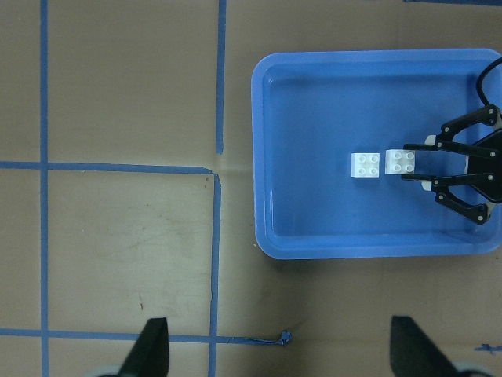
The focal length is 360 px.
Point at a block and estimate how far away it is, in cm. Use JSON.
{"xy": [365, 164], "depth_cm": 48.0}
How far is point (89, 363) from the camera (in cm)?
51.9
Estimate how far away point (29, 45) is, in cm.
48.9
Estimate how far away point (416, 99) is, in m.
0.492
